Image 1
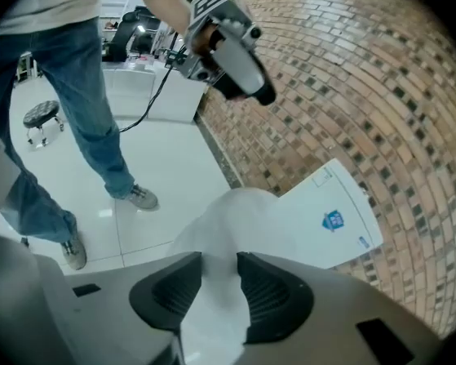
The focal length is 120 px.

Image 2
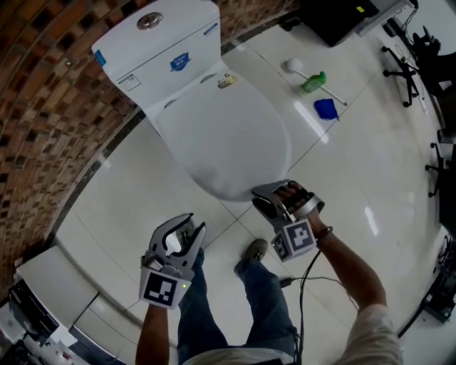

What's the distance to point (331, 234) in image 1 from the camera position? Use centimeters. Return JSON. {"result_cm": 33.2}
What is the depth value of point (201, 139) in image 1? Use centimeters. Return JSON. {"result_cm": 123.0}
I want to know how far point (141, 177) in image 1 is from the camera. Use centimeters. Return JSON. {"result_cm": 66.0}
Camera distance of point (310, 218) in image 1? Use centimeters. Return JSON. {"result_cm": 39.5}
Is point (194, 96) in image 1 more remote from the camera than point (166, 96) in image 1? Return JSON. {"result": true}
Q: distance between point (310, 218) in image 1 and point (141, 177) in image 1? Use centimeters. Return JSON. {"result_cm": 89.4}
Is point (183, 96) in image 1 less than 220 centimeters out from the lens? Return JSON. {"result": true}
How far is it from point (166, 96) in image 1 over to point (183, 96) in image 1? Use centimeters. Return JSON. {"result_cm": 17.5}
